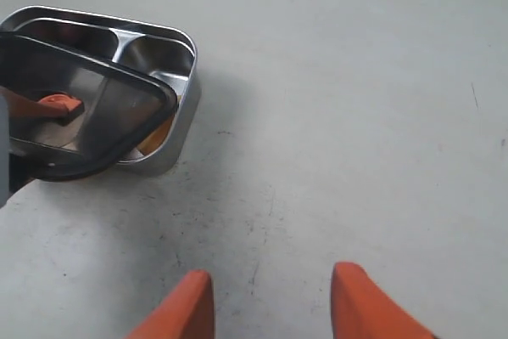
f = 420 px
- Euclidean distance to the dark lid at (89,98) from fingertips: 31.8 cm
